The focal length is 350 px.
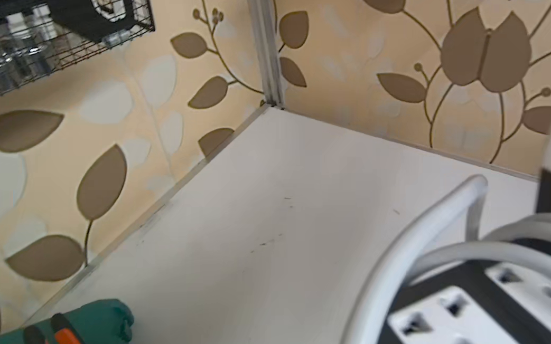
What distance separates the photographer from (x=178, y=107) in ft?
2.300

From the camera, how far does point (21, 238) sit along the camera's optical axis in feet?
1.800

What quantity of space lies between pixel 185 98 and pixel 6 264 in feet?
1.147

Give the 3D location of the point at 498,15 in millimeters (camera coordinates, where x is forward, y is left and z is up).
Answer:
(530, -371, 245)

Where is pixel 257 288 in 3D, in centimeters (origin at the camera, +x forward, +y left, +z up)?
(52.6, 2.1, -15.7)

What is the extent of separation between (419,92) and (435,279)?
0.647 metres

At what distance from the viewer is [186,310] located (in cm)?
52.2

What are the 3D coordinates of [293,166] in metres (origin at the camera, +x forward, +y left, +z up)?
(0.701, -0.042, 0.010)

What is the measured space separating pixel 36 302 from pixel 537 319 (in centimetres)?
65.2

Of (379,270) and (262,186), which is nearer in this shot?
(379,270)

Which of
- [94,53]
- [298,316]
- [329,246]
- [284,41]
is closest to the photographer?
[94,53]

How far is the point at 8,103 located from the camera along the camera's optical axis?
49.6cm

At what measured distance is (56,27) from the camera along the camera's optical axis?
1.159 ft

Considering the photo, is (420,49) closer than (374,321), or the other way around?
(374,321)

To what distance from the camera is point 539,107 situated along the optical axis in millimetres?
566

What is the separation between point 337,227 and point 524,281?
461 mm

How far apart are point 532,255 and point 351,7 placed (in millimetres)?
663

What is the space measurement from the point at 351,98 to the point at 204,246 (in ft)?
1.463

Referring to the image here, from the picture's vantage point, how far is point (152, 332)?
20.10 inches

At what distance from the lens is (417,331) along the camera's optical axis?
0.351 ft

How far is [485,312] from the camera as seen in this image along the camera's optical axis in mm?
110

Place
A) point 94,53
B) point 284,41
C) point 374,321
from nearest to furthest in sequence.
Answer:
1. point 374,321
2. point 94,53
3. point 284,41
